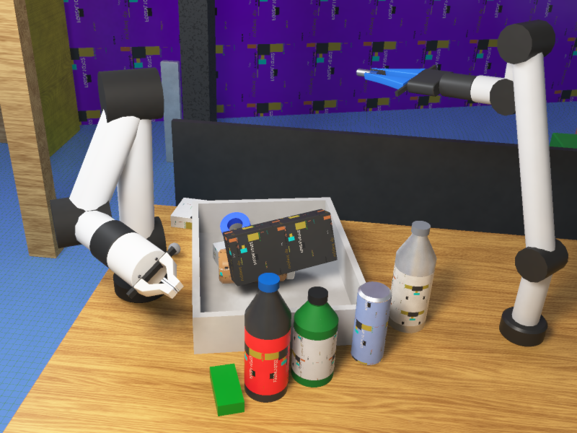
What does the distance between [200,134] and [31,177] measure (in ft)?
2.897

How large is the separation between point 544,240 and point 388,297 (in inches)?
10.73

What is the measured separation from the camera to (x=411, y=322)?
42.69 inches

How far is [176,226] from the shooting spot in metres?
1.383

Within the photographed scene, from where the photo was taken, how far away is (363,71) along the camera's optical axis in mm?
1219

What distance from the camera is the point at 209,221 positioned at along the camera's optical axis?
53.26 inches

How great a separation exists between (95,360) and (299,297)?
0.378 metres

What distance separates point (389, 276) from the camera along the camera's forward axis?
124.8 cm

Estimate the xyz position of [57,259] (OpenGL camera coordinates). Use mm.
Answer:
(-875, -162, -2370)

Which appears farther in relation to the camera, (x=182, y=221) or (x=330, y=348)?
(x=182, y=221)

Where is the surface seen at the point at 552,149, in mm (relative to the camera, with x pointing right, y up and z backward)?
(661, 167, -1566)

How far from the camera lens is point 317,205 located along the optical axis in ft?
4.491

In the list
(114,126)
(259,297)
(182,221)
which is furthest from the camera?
(182,221)

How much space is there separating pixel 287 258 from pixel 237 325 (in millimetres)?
173

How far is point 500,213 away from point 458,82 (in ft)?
2.292

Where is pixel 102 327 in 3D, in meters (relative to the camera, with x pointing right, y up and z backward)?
(-0.320, -0.191, -1.076)

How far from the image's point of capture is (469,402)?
95.6 centimetres

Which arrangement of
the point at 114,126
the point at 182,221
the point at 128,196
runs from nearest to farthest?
the point at 114,126 → the point at 128,196 → the point at 182,221

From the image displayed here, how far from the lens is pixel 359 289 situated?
0.976 meters

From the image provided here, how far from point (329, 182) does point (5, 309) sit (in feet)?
3.955

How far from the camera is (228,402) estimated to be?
0.910 m

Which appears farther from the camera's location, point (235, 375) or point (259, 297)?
point (235, 375)

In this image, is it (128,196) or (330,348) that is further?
(128,196)
